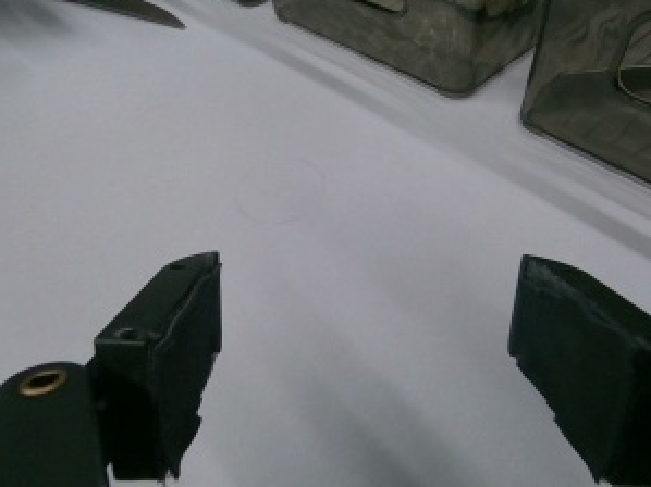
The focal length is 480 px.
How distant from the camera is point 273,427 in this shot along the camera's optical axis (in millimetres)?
140

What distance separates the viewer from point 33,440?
5.4 centimetres

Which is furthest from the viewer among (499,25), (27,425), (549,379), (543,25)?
(499,25)

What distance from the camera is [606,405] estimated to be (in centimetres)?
7.0

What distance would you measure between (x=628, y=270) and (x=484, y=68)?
0.115 metres

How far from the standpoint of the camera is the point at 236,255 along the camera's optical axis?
0.184 meters

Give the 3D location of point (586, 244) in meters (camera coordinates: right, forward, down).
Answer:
(0.091, 0.166, 0.000)

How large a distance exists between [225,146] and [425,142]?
9.4 cm

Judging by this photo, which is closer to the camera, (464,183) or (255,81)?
(464,183)

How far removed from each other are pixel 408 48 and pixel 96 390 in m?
0.213

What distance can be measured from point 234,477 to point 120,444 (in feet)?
0.247

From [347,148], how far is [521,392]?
4.92 inches

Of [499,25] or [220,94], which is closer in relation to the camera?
[499,25]

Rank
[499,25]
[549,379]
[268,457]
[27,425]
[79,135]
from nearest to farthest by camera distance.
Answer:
[27,425], [549,379], [268,457], [499,25], [79,135]

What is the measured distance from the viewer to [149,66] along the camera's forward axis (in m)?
0.287

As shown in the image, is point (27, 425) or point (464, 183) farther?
point (464, 183)

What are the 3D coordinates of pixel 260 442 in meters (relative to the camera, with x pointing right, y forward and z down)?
(-0.019, 0.138, 0.058)

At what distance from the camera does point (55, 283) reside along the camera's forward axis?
188 mm

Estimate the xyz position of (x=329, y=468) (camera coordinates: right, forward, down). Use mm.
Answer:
(1, 131, 63)

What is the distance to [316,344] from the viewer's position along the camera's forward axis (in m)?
0.156

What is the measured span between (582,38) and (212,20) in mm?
232

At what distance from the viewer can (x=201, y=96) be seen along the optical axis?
258mm

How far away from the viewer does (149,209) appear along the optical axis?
0.207m
